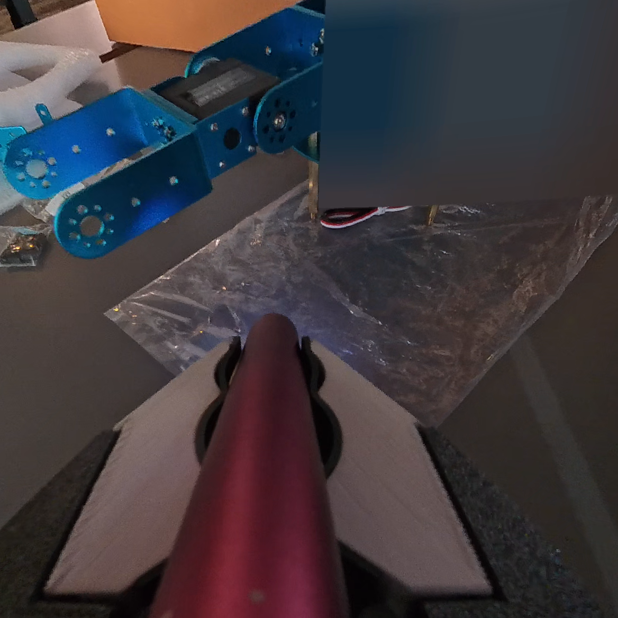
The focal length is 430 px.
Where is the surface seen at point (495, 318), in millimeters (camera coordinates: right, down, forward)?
(94, 8, 231)

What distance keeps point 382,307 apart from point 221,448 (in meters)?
0.176

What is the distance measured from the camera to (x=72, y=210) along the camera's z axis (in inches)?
5.86

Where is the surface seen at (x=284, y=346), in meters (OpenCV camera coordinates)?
(-0.008, 0.012, 0.120)

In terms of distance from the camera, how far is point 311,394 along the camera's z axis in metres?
0.104

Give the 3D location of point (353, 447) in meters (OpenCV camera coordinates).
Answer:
(0.009, 0.029, 0.086)

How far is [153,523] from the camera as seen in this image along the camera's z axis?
0.065 metres

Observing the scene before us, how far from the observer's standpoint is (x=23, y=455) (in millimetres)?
176

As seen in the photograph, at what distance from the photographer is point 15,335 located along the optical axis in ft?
0.738

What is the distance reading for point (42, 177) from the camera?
187mm

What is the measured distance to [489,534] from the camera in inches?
2.69

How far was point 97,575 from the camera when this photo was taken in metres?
0.056

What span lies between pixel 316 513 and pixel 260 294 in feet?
0.627

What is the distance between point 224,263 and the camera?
26.1cm
